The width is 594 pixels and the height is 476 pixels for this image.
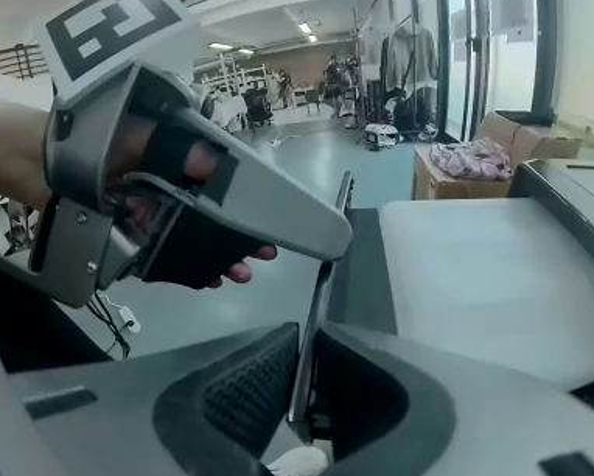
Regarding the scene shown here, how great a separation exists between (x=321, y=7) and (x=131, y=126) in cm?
521.4

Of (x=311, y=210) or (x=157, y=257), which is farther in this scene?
(x=157, y=257)

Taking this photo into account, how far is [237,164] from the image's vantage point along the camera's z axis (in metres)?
0.089

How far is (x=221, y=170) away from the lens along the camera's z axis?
0.291ft

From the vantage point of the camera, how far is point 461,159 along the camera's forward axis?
85.0 cm

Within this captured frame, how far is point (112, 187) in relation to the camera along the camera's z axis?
0.278 ft

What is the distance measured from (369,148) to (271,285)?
2217mm

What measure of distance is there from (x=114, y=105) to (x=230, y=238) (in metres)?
0.086

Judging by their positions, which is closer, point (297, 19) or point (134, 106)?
point (134, 106)

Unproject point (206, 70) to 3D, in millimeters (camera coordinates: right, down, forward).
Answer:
(-2073, -3629, 4252)

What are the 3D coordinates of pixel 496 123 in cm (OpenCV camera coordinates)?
(105.2, -57.5, 90.1)

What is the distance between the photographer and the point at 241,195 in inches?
3.60

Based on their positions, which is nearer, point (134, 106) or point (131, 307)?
point (134, 106)

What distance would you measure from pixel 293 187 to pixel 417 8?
4.187 metres

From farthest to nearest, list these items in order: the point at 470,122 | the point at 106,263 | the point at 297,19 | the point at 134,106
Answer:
the point at 297,19
the point at 470,122
the point at 106,263
the point at 134,106

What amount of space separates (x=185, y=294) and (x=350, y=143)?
2.678 meters

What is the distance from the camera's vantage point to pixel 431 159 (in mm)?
1055

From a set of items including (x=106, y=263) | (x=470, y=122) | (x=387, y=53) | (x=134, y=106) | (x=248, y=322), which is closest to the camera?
(x=134, y=106)

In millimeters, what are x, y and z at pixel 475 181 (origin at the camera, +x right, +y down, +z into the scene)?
(748, -222, 814)

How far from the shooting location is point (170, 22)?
0.066 m

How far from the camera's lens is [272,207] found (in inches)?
3.75

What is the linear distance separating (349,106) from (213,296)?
3964mm

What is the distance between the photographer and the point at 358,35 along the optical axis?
3.227 m
